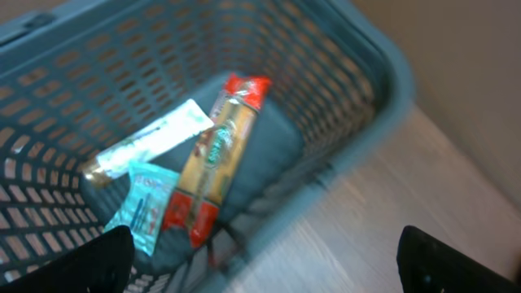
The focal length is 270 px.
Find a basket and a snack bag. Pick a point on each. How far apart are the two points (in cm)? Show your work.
Basket: pixel (107, 60), depth ≈ 31.7 cm
Snack bag: pixel (208, 171), depth ≈ 43.4 cm
Offset in the image plane ≈ 17.5 cm
Depth offset = 43.4 − 31.7 = 11.7 cm
Distance = √(offset in the image plane² + depth offset²) = √(17.5² + 11.7²) = 21.1 cm
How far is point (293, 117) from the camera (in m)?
0.492
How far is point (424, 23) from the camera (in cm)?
52.7
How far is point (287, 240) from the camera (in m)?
0.482
